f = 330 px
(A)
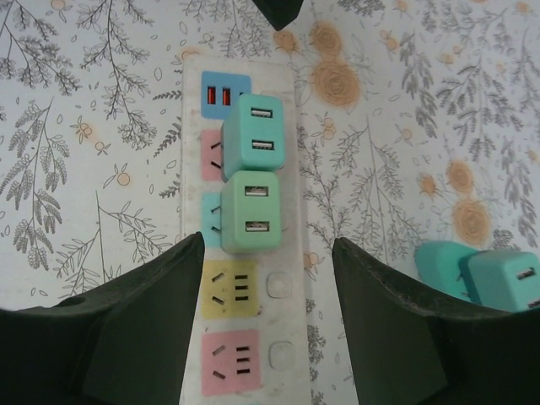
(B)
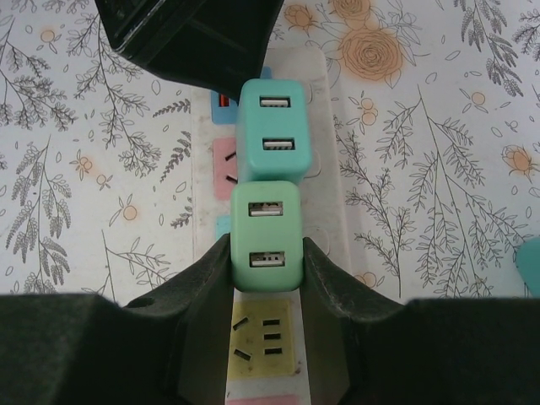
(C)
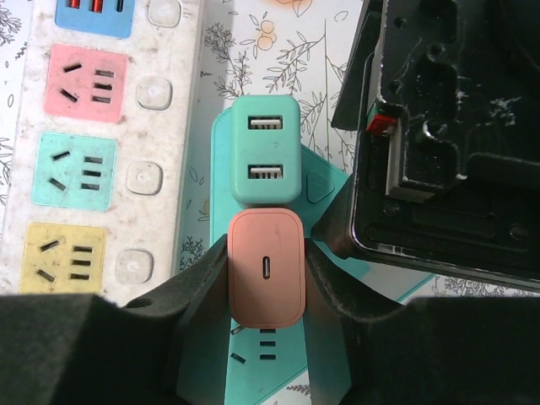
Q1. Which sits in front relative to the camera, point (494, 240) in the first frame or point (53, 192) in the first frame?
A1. point (53, 192) in the first frame

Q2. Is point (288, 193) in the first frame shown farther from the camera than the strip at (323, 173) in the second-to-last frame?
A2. yes

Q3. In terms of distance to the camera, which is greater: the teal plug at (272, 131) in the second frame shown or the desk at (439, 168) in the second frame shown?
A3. the desk

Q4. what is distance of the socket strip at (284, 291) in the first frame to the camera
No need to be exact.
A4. 21 cm

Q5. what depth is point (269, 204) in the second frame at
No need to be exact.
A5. 12 cm

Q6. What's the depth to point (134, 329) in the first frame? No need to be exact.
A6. 8 cm

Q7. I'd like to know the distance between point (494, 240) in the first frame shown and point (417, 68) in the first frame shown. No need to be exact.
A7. 17 cm

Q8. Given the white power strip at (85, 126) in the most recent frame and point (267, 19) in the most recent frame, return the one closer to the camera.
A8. the white power strip at (85, 126) in the most recent frame

